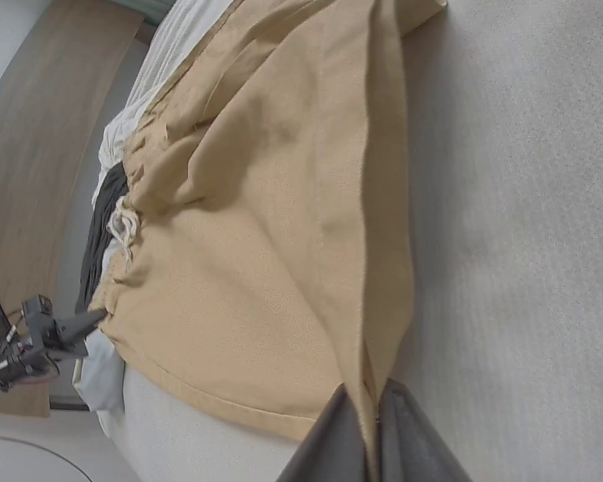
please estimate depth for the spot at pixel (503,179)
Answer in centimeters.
Looks like 8.8cm.
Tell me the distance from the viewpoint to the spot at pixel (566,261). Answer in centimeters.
That's 7.0cm.
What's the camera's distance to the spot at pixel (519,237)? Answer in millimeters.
Estimated at 82mm.
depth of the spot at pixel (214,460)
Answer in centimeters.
Roughly 20.8cm.
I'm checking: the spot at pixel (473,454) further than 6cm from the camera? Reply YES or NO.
YES
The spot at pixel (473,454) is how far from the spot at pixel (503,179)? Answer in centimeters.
My estimate is 9.3cm.
